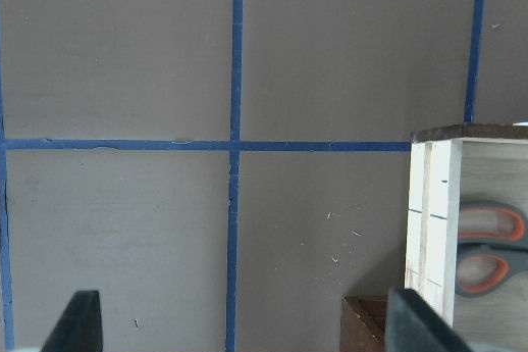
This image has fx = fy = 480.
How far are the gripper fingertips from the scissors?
0.309 metres
